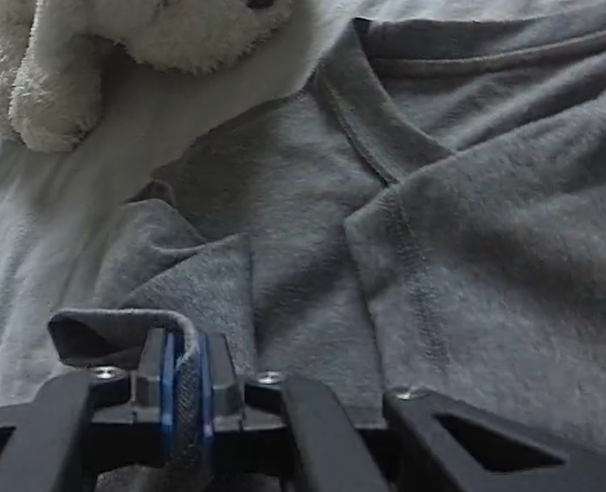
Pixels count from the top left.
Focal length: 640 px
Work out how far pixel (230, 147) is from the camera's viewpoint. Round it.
About 28 centimeters.
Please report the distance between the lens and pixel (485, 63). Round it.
It's roughly 22 centimeters from the lens.
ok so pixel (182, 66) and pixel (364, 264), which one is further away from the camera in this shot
Pixel (182, 66).
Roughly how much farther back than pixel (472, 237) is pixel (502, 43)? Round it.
It's 4 centimeters deeper.
